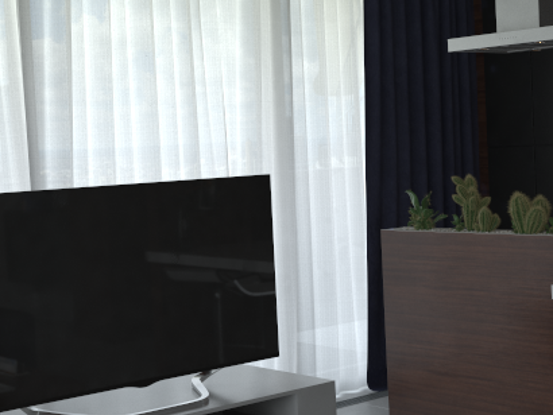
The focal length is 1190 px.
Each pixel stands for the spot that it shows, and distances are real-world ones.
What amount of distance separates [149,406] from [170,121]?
1.99 metres

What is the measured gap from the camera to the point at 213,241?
4371 millimetres

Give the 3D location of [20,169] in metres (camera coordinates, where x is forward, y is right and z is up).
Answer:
(5.37, -1.14, 0.17)

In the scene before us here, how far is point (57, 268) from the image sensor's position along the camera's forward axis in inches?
156

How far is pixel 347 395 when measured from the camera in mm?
6559

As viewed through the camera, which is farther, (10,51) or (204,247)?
(10,51)

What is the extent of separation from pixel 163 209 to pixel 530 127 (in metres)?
3.30

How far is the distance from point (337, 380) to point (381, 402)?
0.30 m

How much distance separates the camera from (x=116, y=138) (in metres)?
5.69

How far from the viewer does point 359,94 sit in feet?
21.8

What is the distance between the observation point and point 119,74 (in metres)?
5.67

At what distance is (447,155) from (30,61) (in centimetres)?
270

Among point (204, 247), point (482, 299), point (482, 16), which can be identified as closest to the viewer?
point (204, 247)

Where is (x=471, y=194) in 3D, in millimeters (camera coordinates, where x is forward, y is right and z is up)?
(5376, 884, 59)

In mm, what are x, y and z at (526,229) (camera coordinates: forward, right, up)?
(5109, 1080, -96)

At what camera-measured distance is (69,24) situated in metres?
5.42

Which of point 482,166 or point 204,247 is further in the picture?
point 482,166

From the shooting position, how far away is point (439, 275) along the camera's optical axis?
18.0ft

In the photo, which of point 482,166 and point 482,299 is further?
point 482,166

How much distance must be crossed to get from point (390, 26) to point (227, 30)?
3.59 ft

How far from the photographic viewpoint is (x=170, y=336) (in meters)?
4.26

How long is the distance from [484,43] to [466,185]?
2.16 feet

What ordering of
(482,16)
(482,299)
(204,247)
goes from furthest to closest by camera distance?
(482,16) → (482,299) → (204,247)
